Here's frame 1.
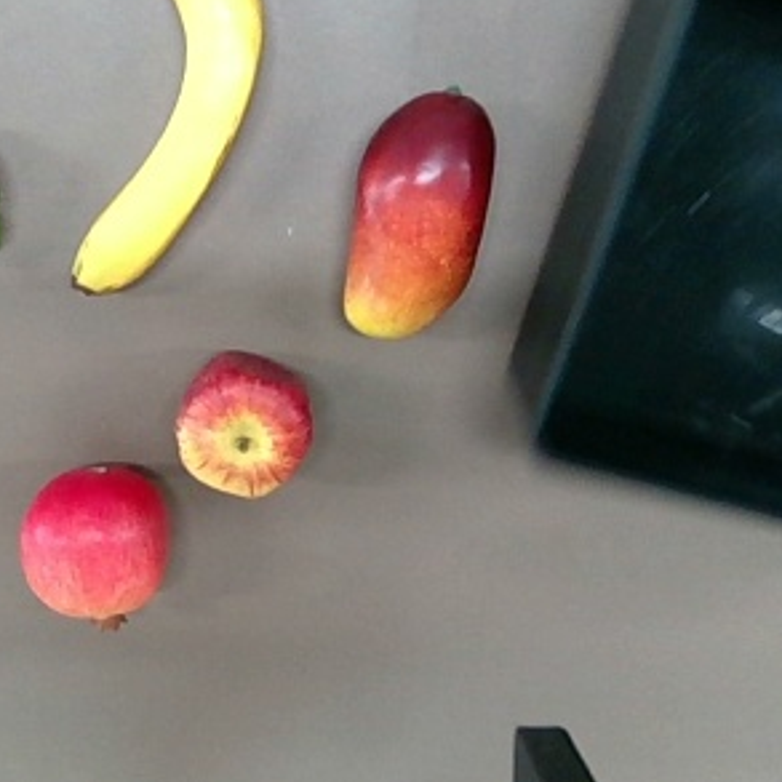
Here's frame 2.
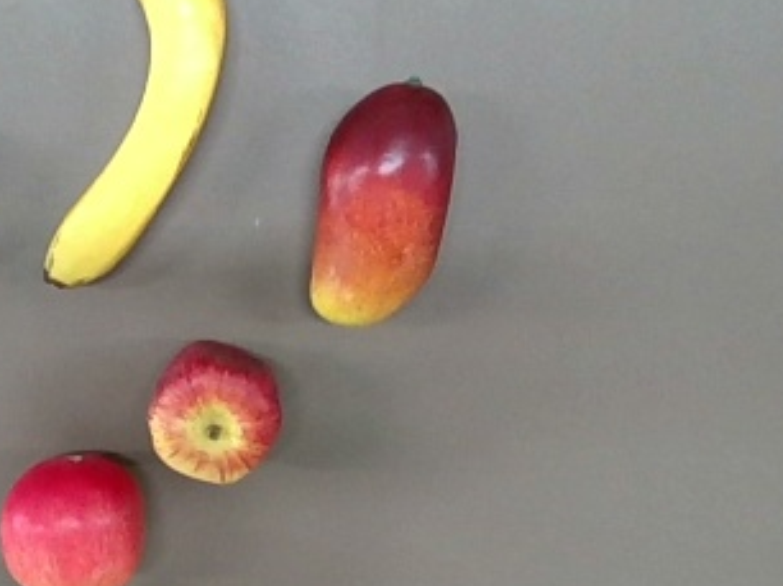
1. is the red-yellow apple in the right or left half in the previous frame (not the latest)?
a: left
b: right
a
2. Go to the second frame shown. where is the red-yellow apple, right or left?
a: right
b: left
b
